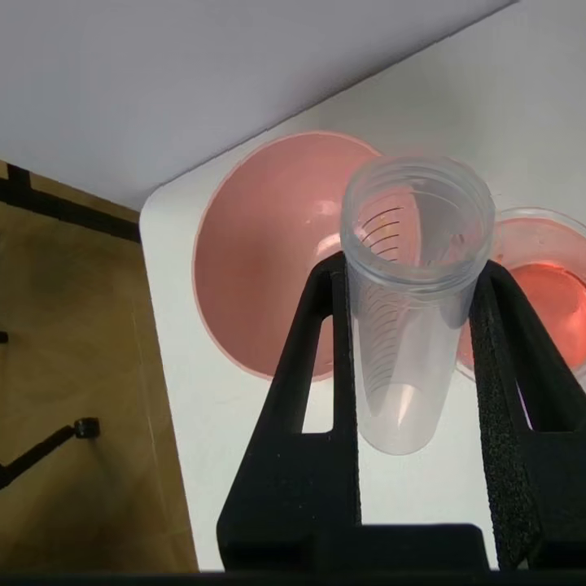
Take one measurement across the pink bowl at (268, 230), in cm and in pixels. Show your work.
True size ≈ 14.2 cm
Opposite edges: (213, 340), (325, 131)
Apparent size = √((325 - 213)² + (340 - 131)²) = 237 px
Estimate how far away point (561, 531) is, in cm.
6.4
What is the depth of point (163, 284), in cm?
43.5
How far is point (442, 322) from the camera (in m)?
0.12
